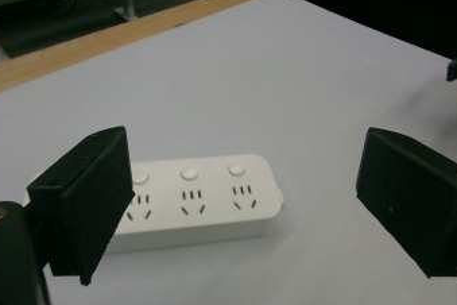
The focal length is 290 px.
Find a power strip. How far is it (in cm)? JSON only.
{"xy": [208, 200], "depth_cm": 24.0}
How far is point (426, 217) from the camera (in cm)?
7.5
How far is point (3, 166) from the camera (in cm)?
28.2
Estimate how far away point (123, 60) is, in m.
0.42
